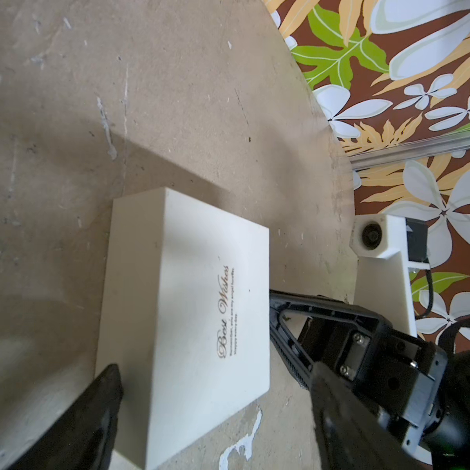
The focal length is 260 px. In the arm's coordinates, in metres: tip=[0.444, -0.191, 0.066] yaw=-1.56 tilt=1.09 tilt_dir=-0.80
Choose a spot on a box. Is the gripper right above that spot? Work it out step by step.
Box: pixel (185, 324)
Where the gripper would land: (190, 372)
Gap right in the picture ≈ -0.004 m
Gap up in the picture ≈ 0.017 m
Picture right, in the arm's axes = (cos(yaw), sin(yaw)) = (cos(-1.56), sin(-1.56)) = (0.011, -1.000)
Picture up, in the arm's axes = (-sin(yaw), cos(yaw)) = (1.000, 0.011)
Move = gap right × picture right + gap up × picture up = -0.004 × (0.011, -1.000) + 0.017 × (1.000, 0.011) = (0.017, 0.004) m
New position = tip + move = (0.444, -0.191) + (0.017, 0.004) = (0.461, -0.187) m
Length of the move = √(0.017² + 0.004²) = 0.017 m
Lined up (within 0.02 m)? 0.017 < 0.02, so yes
